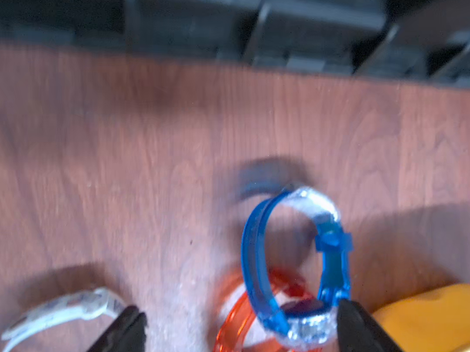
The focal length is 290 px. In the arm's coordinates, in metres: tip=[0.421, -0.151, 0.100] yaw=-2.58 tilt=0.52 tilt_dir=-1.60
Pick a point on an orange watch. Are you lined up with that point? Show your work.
Orange watch: at (239, 330)
Going straight down, the gripper lands at: (204, 226)
Gap right in the picture ≈ 0.016 m
Gap up in the picture ≈ -0.051 m
Picture right, in the arm's axes = (cos(yaw), sin(yaw)) = (cos(-2.58), sin(-2.58)) = (-0.846, -0.533)
Picture up, in the arm's axes = (-sin(yaw), cos(yaw)) = (0.533, -0.846)
Move = gap right × picture right + gap up × picture up = 0.016 × (-0.846, -0.533) + (-0.051) × (0.533, -0.846) = (-0.041, 0.035) m
New position = tip + move = (0.421, -0.151) + (-0.041, 0.035) = (0.380, -0.116) m
Distance to move = √((-0.041)² + 0.035²) = 0.054 m
Lined up (within 0.02 m)? 0.054 ≥ 0.02, so no
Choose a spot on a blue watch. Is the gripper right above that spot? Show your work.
Blue watch: at (306, 327)
Going straight down, the gripper lands at: (204, 226)
Gap right in the picture ≈ 0.044 m
Gap up in the picture ≈ -0.041 m
Picture right, in the arm's axes = (cos(yaw), sin(yaw)) = (cos(-2.58), sin(-2.58)) = (-0.846, -0.533)
Picture up, in the arm's axes = (-sin(yaw), cos(yaw)) = (0.533, -0.846)
Move = gap right × picture right + gap up × picture up = 0.044 × (-0.846, -0.533) + (-0.041) × (0.533, -0.846) = (-0.059, 0.011) m
New position = tip + move = (0.421, -0.151) + (-0.059, 0.011) = (0.362, -0.140) m
Distance to move = √((-0.059)² + 0.011²) = 0.060 m
Lined up (within 0.02 m)? 0.060 ≥ 0.02, so no
